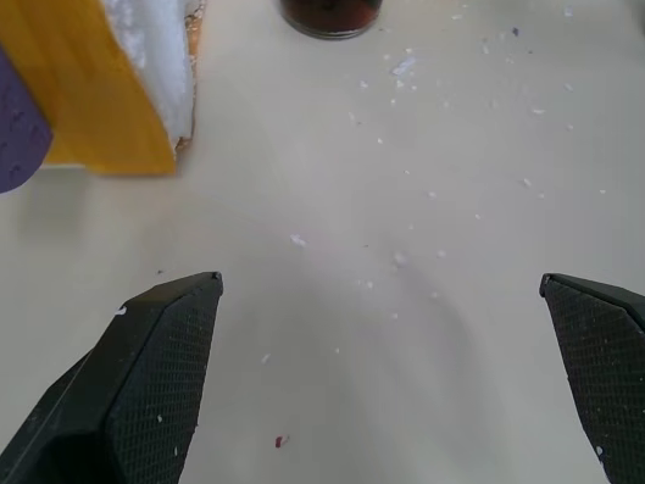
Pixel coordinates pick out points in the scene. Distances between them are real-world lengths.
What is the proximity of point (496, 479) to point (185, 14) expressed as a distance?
241 millimetres

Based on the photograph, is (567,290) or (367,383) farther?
(367,383)

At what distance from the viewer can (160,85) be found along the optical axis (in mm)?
172

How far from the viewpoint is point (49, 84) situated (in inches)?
5.66

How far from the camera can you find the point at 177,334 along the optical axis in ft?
0.259

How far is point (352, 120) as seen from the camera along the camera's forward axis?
0.702ft

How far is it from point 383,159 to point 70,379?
0.160m

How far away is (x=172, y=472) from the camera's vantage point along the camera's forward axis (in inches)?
2.88

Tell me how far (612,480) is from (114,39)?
0.152m

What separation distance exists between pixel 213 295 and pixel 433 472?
0.093 m

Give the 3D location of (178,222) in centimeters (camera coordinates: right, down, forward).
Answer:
(-5.4, -0.7, 18.4)

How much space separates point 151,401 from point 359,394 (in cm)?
9.8

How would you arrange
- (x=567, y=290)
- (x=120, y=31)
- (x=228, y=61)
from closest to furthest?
(x=567, y=290), (x=120, y=31), (x=228, y=61)

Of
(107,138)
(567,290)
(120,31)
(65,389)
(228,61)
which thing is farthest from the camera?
(228,61)

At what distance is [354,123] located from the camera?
0.697 ft

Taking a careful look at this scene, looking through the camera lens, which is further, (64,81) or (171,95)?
(171,95)

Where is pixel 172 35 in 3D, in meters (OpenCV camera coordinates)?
(-0.058, -0.080, 0.189)

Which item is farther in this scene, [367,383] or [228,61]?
[228,61]

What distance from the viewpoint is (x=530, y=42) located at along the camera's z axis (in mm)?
245

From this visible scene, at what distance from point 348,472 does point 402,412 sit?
0.025 metres

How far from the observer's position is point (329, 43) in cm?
23.9

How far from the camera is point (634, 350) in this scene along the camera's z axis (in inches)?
2.74

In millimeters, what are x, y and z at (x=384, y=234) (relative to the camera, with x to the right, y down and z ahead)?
(24, -3, 185)
